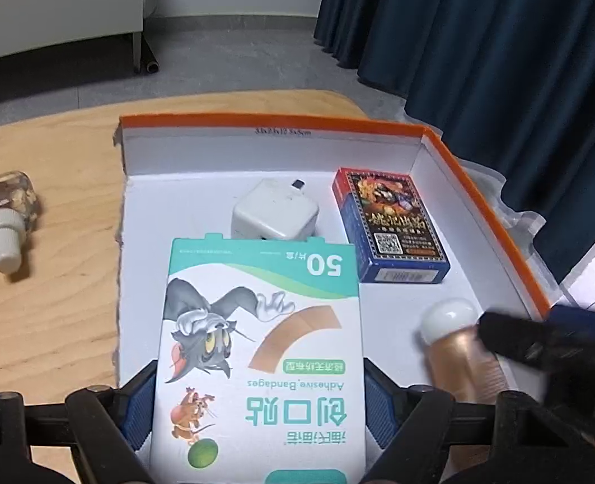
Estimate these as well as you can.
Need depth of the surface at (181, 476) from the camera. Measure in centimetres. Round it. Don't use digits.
eleven centimetres
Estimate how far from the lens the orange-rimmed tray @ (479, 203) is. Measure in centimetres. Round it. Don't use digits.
twenty-six centimetres
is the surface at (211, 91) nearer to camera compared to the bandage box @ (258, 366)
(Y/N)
N
